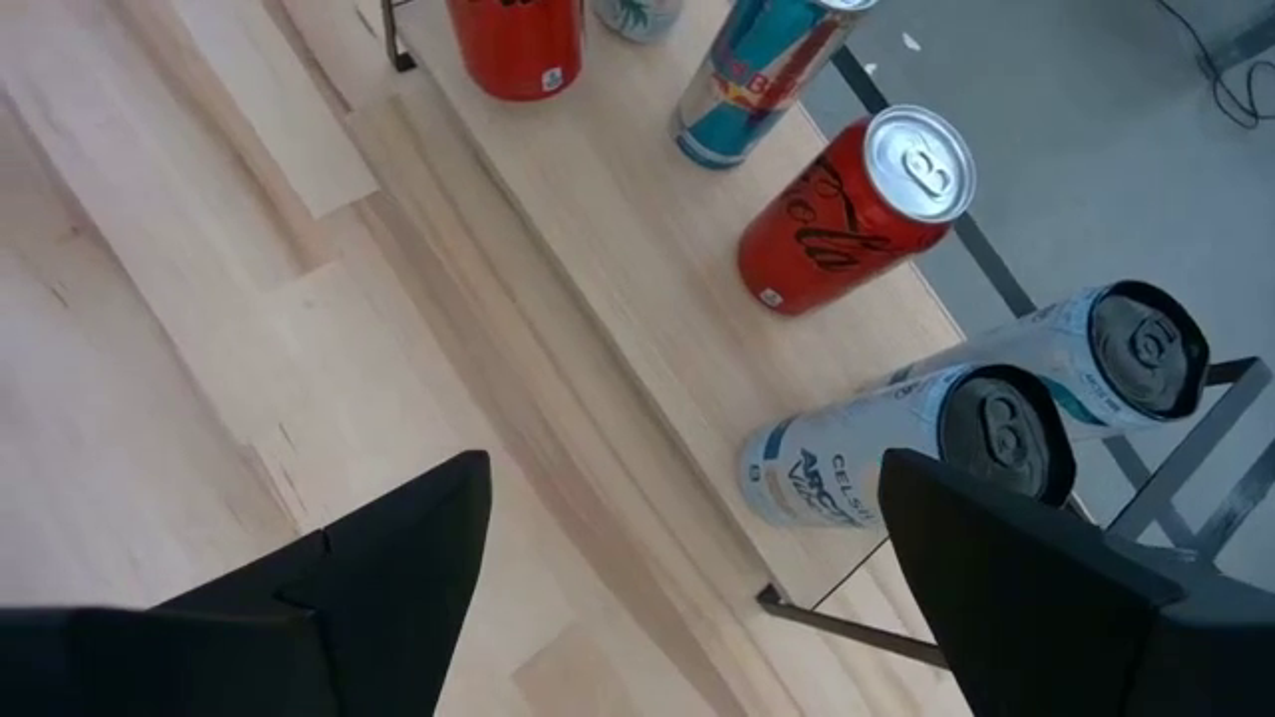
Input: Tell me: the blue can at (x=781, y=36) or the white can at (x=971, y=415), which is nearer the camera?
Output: That's the white can.
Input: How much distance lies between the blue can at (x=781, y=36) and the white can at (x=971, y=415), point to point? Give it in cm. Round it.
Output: Around 18cm, point to point.
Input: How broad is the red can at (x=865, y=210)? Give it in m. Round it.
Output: 0.06m wide.
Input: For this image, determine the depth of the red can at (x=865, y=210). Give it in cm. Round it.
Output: About 27cm from the camera.
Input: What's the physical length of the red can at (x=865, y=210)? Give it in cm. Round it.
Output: Somewhere around 12cm.
